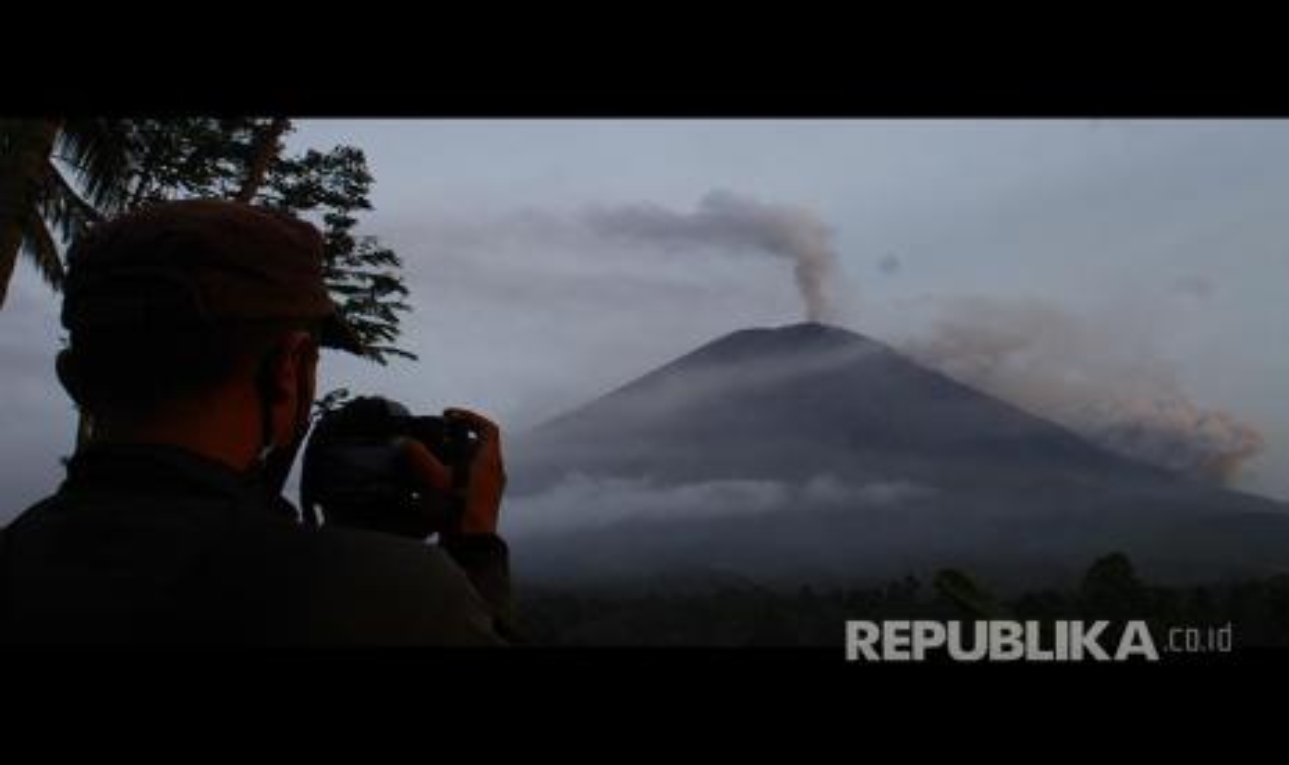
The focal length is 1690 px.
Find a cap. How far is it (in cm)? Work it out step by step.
Pixel: (200, 270)
Edge pixels: (67, 261), (322, 278)
Size in pixels = sqrt((322 - 67)^2 + (278 - 261)^2) = 256 px
Actual size ≈ 19.5 cm
Distance = focal length * actual size / size in pixels = 1690 * 19.5 / 256 = 128.7 cm
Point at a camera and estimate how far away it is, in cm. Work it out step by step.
Pixel: (381, 469)
Edge pixels: (300, 472), (469, 464)
Size in pixels = sqrt((469 - 300)^2 + (472 - 464)^2) = 169 px
Actual size ≈ 13.8 cm
Distance = focal length * actual size / size in pixels = 1690 * 13.8 / 169 = 138.0 cm
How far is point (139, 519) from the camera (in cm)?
124.3
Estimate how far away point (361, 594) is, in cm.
119.8
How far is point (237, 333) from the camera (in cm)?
128.4
